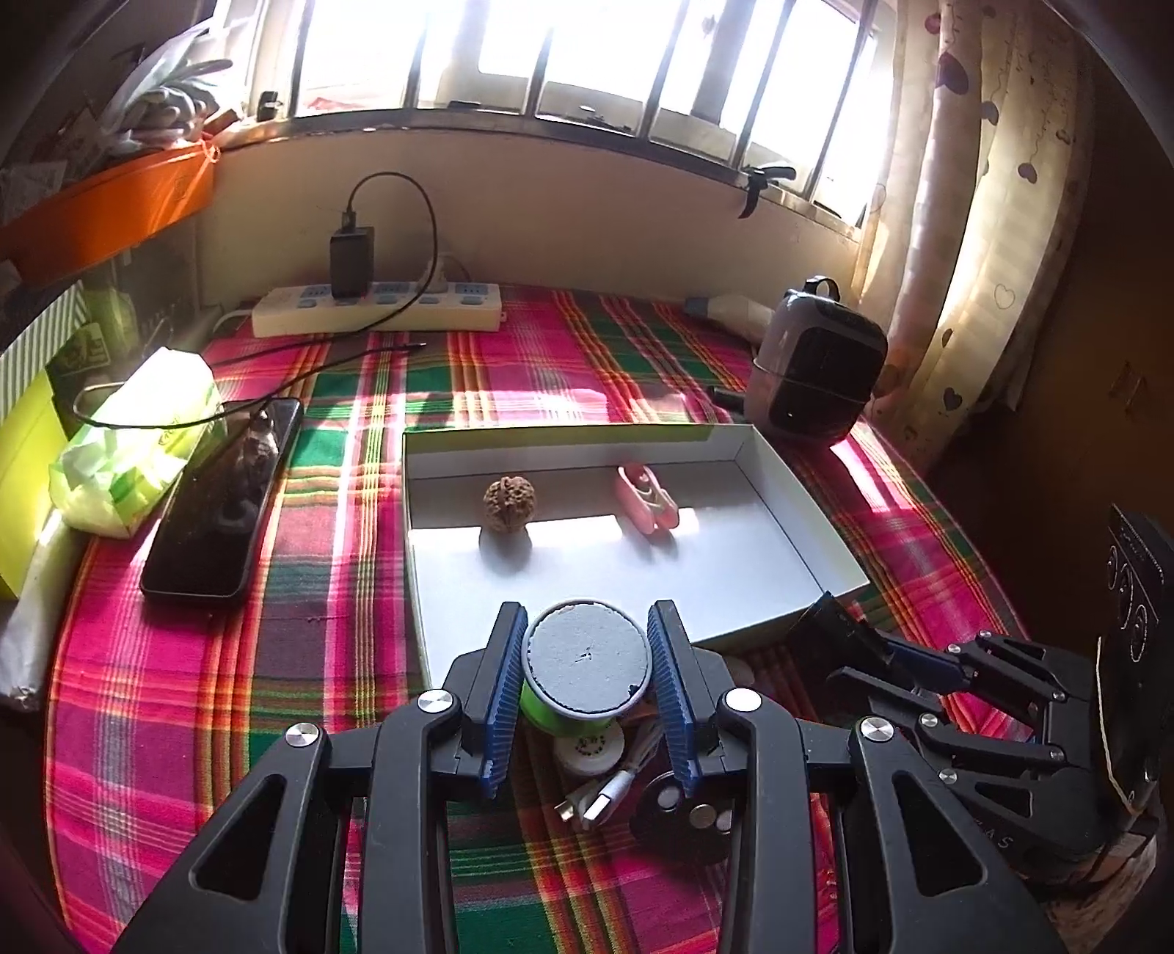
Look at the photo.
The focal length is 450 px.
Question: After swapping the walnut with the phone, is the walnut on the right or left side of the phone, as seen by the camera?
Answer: Left

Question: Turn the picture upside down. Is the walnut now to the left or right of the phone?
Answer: Left

